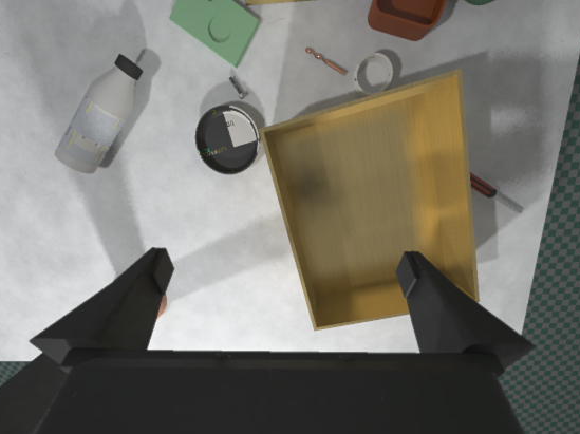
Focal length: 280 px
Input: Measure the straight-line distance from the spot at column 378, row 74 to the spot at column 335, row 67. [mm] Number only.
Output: 57
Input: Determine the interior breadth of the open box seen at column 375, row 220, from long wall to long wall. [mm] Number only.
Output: 206
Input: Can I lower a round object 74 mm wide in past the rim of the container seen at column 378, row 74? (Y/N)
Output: N
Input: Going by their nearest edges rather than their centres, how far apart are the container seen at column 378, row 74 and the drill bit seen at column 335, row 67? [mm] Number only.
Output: 11
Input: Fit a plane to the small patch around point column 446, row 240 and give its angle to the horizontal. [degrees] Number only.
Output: 89
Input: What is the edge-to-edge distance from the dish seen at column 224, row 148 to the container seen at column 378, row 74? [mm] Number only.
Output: 138
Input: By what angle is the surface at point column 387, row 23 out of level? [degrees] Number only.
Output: 90
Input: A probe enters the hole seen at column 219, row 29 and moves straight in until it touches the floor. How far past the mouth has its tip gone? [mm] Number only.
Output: 3
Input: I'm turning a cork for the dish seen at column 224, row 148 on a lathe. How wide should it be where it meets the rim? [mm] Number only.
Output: 87
